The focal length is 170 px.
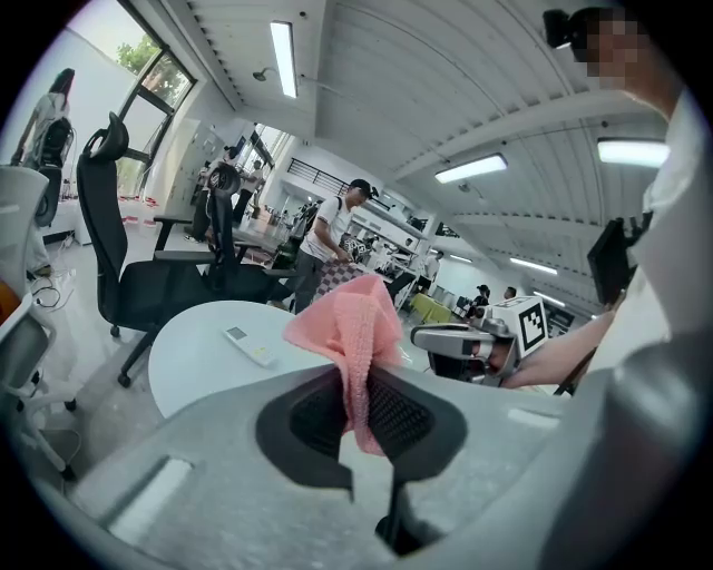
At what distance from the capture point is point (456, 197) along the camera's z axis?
9.726 ft

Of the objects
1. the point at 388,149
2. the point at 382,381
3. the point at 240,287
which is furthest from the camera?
the point at 388,149

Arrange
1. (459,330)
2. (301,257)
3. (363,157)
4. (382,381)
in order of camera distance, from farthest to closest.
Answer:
(363,157) → (301,257) → (459,330) → (382,381)

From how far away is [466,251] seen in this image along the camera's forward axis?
407.2 cm

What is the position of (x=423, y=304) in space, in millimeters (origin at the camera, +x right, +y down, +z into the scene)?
(1466, 536, 3448)

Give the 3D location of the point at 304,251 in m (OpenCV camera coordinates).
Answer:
(-0.433, -0.244, 1.380)

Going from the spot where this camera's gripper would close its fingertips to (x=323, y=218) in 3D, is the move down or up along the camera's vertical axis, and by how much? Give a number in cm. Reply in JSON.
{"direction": "up", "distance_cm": 54.2}

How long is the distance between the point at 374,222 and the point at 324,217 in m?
2.35

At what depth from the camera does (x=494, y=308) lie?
209 mm

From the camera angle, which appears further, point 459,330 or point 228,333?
point 228,333

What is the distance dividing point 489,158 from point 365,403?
7.699 feet

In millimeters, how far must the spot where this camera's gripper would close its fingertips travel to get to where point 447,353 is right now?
132

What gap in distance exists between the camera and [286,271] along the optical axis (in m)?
1.08

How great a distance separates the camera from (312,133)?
2.66 m

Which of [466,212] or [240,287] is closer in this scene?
[240,287]

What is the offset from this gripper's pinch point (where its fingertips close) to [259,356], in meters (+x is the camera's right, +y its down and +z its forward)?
(-0.247, 0.138, 0.251)

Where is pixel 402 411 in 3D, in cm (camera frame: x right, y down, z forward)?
(2.2, 6.3, 6.6)

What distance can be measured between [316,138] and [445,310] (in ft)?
14.58

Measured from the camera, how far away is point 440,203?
354.1 cm

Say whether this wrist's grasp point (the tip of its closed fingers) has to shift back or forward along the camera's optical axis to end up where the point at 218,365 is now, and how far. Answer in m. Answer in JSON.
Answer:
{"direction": "forward", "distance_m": 0.165}

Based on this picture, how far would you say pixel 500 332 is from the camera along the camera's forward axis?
0.17 metres

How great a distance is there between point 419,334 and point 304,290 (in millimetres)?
1341

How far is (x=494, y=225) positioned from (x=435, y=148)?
211.3cm

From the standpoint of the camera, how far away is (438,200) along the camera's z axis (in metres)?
3.49

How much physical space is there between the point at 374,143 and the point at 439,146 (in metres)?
1.25

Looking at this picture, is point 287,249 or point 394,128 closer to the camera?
point 287,249

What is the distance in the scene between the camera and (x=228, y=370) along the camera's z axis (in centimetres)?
28.1
